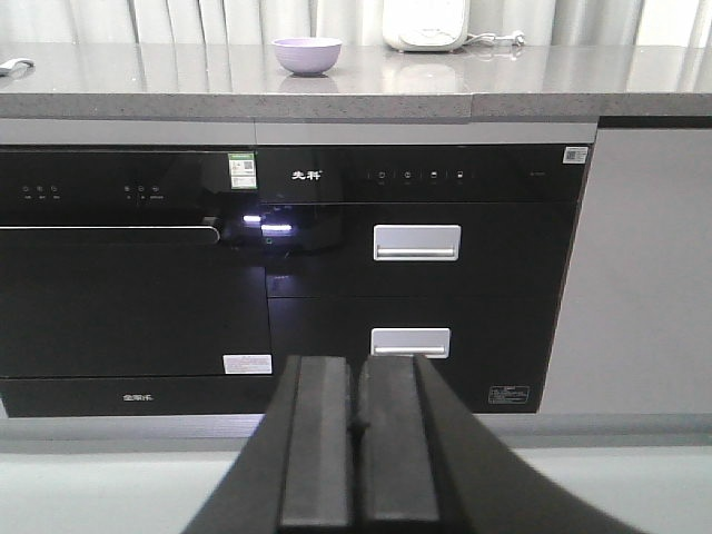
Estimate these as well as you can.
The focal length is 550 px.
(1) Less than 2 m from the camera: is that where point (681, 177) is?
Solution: Yes
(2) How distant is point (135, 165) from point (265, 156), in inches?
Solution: 8.9
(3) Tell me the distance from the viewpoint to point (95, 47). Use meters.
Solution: 1.385
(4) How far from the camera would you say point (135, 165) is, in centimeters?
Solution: 96.0
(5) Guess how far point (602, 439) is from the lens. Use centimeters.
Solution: 130.3
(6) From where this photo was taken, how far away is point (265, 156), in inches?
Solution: 37.8
